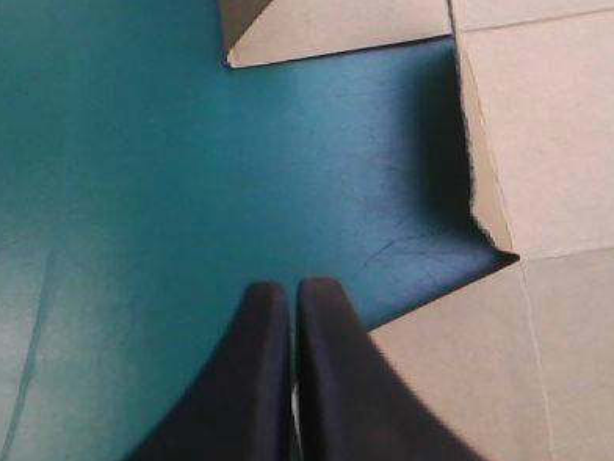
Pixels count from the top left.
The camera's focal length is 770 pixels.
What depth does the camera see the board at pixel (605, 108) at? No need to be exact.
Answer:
About 0.33 meters
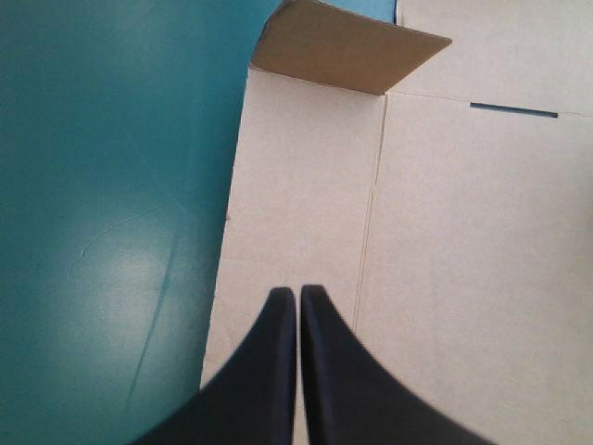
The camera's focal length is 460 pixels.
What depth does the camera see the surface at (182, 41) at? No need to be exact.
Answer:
About 0.34 meters
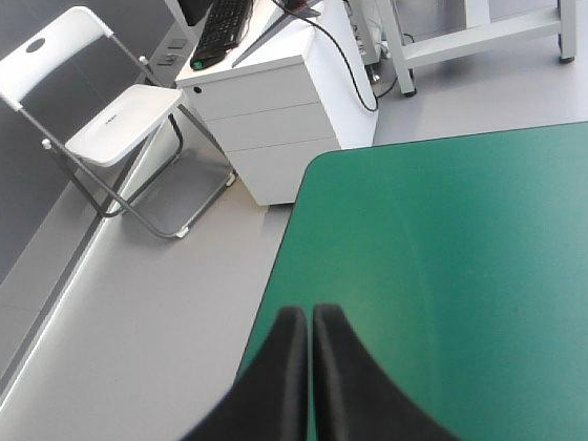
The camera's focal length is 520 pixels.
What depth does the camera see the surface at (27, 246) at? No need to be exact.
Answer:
About 2.29 meters
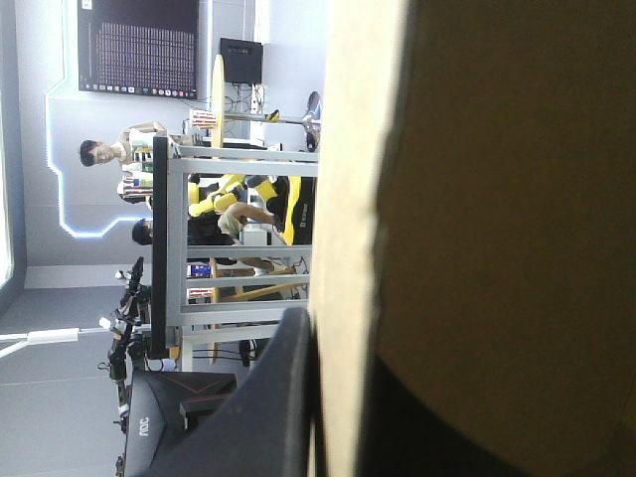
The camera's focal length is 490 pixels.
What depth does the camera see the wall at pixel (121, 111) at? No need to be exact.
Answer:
About 5.42 meters
